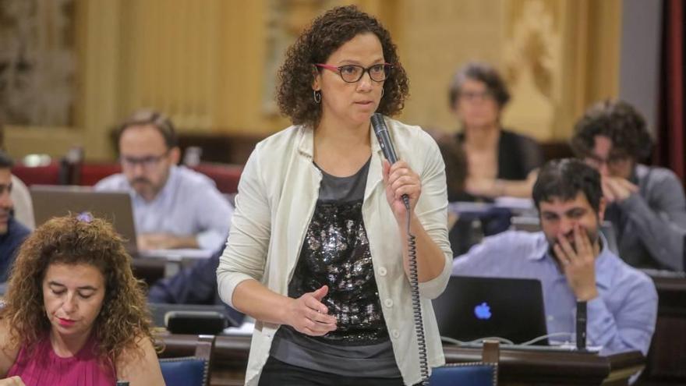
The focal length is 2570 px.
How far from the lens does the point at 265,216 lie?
4934mm

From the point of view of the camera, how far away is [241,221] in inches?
194

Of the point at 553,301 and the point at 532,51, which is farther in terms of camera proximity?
the point at 532,51

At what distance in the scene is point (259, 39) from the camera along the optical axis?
1806 cm

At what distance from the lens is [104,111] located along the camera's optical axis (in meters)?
18.0

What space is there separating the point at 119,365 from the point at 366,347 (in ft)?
2.38

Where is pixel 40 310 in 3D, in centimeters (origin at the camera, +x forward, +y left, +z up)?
(532, 63, -24)

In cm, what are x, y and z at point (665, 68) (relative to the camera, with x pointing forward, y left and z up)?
(1298, -163, 63)

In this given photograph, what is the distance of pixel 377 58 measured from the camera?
4852mm

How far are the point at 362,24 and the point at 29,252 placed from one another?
0.94 metres

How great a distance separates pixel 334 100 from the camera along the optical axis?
4.87 meters

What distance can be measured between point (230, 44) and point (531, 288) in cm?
1145

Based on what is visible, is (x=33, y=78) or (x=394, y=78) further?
(x=33, y=78)

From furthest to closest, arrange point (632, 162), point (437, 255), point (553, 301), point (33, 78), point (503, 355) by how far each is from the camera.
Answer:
1. point (33, 78)
2. point (632, 162)
3. point (553, 301)
4. point (503, 355)
5. point (437, 255)

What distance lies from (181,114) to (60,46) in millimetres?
1018

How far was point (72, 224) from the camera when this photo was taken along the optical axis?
543 centimetres

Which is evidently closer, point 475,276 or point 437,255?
point 437,255

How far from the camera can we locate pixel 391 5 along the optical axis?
57.7 feet

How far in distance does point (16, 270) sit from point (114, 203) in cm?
439

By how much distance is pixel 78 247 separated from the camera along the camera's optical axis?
5.33 metres

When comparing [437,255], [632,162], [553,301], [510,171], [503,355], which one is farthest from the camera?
[510,171]

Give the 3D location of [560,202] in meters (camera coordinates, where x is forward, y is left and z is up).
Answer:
(7.70, -0.65, -0.03)

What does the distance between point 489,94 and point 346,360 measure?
8.36m
